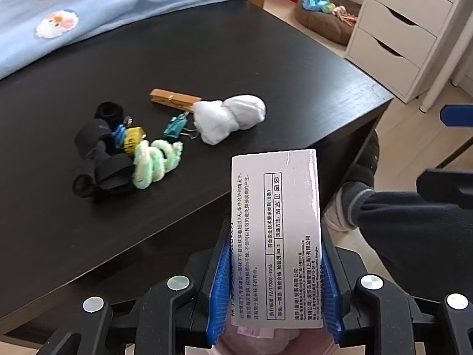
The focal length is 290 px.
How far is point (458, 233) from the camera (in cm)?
25.0
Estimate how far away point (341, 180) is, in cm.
55.2
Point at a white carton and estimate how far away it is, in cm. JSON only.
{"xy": [276, 241], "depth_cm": 9.8}
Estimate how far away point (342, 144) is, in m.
0.430
